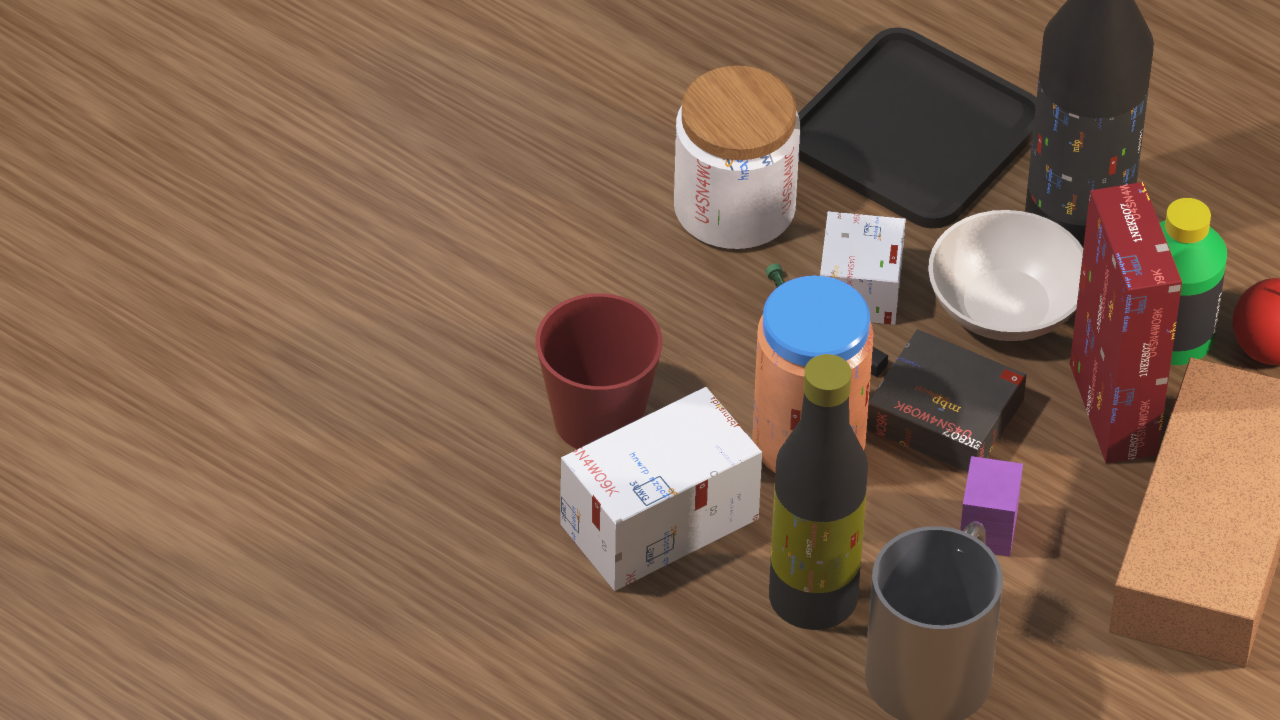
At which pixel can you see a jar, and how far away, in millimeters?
[736, 157], 3747 millimeters

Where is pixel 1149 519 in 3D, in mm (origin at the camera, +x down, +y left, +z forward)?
(106, -340, 3602)

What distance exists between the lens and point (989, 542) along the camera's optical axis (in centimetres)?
363.9

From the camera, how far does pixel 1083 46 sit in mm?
3668

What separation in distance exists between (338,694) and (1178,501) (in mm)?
575

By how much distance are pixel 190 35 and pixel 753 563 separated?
0.632 m

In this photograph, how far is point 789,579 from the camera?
3.572 meters

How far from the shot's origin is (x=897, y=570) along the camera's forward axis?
11.633 feet

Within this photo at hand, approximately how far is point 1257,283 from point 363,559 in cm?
65.1

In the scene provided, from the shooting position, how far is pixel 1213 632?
357.1 centimetres

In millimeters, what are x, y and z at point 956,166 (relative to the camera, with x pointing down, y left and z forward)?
(-139, -227, 3873)

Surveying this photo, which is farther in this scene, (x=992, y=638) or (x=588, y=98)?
(x=588, y=98)

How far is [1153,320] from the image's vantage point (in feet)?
11.784

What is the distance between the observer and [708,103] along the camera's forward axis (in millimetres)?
3765

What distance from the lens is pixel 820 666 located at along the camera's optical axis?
11.758ft

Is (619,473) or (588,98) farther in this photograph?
(588,98)

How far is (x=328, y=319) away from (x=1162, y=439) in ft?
1.921
